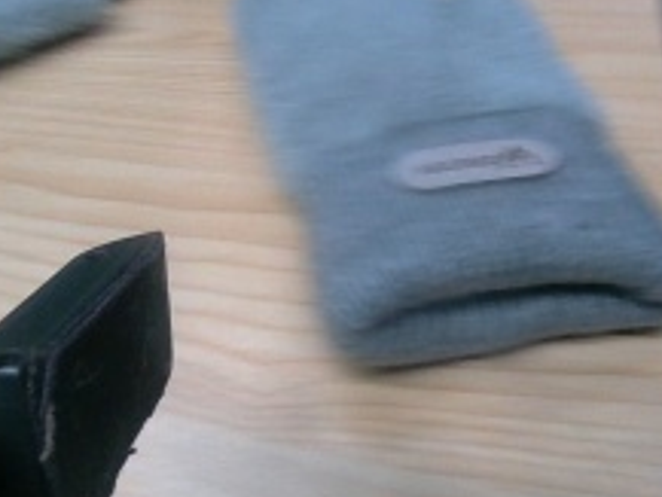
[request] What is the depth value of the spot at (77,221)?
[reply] 20.6cm
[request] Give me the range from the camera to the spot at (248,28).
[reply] 24.9cm
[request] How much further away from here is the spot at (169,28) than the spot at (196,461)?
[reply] 16.2cm
